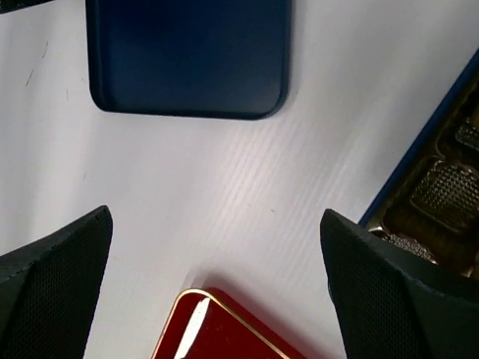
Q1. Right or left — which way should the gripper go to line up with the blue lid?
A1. Left

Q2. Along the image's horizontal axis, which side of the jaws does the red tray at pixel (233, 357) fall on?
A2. Right

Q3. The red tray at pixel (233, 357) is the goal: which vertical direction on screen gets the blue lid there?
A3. Down

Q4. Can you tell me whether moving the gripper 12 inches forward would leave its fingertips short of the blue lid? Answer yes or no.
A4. No

